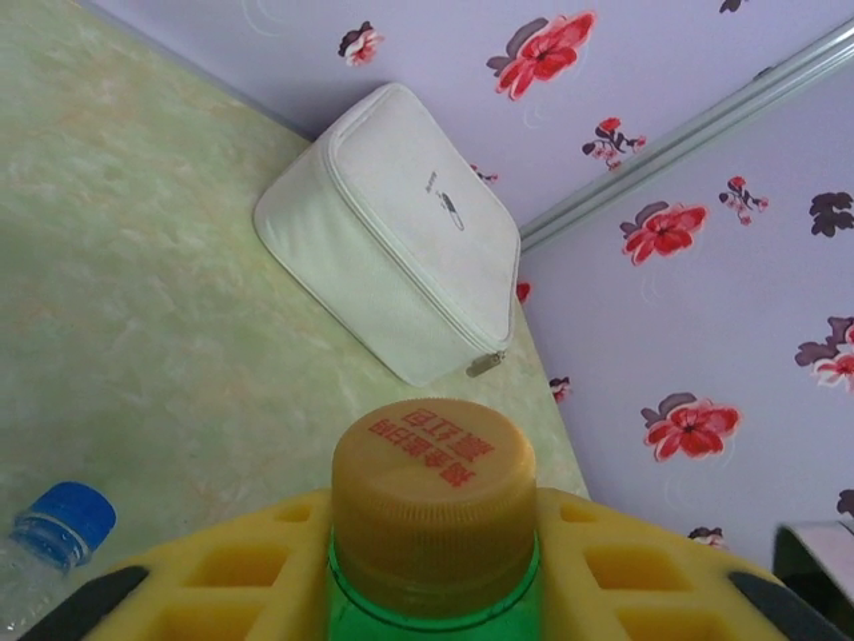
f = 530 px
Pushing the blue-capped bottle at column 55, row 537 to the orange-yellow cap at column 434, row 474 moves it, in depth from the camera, closer
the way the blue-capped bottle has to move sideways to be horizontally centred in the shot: right.
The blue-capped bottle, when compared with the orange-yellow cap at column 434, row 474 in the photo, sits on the left.
